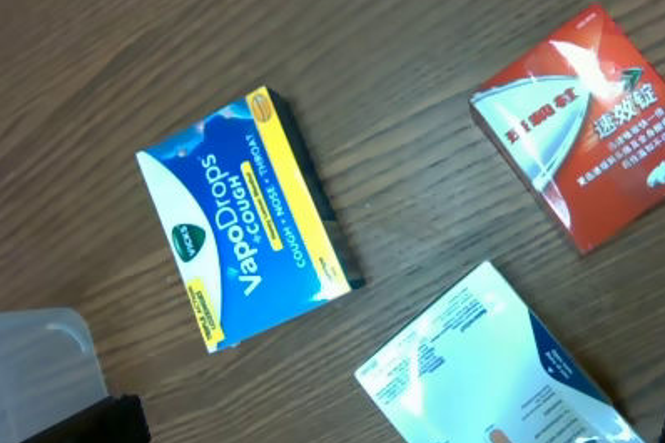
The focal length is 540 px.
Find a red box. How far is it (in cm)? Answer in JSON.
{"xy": [592, 126], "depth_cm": 23.5}
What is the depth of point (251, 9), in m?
0.30
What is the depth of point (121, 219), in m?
0.32
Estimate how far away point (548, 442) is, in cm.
22.7
